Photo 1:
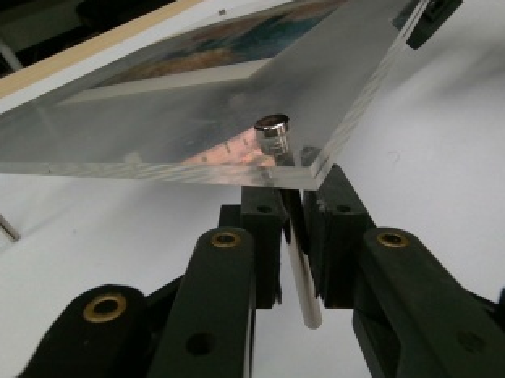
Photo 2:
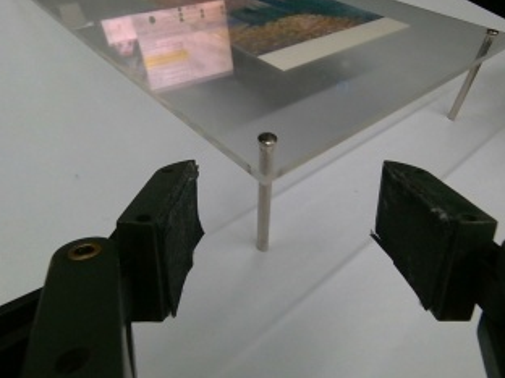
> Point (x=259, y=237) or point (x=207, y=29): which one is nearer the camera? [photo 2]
Point (x=259, y=237).
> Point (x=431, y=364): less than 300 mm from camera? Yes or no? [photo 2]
Yes.
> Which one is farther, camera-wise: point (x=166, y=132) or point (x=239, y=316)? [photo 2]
Point (x=166, y=132).
